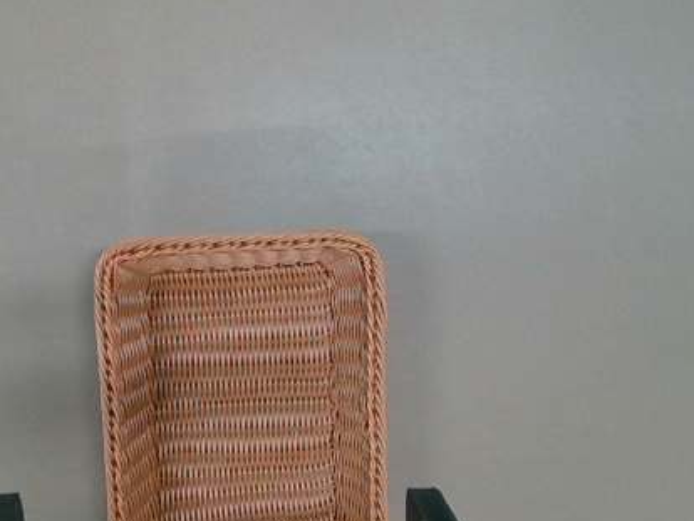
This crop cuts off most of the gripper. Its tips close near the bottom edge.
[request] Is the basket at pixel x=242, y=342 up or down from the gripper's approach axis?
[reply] down
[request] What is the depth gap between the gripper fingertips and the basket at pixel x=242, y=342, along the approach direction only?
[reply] about 43.3 cm
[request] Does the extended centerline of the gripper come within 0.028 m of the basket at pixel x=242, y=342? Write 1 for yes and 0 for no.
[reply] 0
